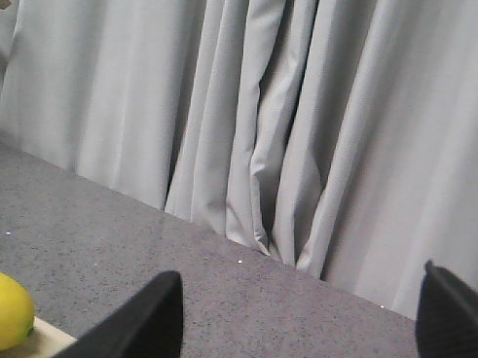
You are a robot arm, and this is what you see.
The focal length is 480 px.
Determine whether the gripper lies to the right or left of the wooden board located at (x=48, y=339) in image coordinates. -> right
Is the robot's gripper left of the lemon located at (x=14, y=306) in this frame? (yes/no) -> no
